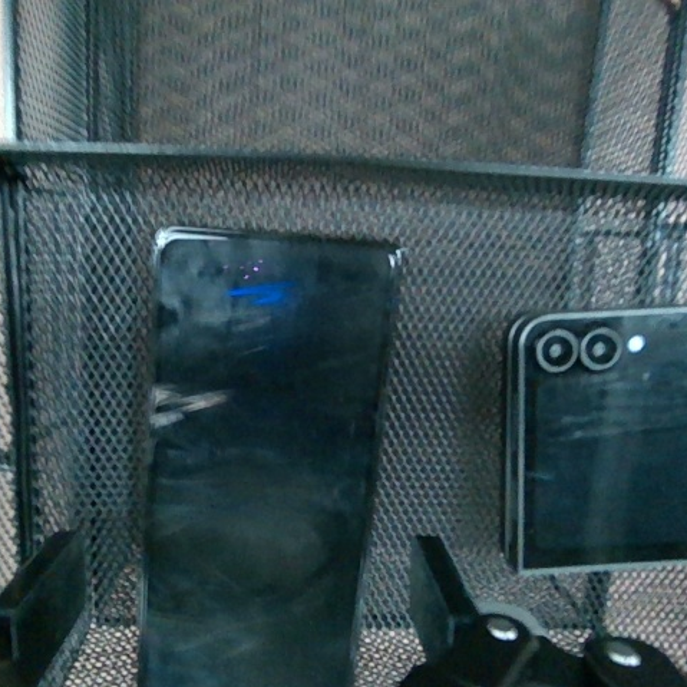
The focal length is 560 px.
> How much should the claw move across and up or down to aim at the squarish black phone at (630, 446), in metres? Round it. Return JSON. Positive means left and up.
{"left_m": -0.11, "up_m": 0.03}
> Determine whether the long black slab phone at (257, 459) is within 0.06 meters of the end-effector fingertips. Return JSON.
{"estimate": true}
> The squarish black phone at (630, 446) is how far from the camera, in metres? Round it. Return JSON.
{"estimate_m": 0.17}
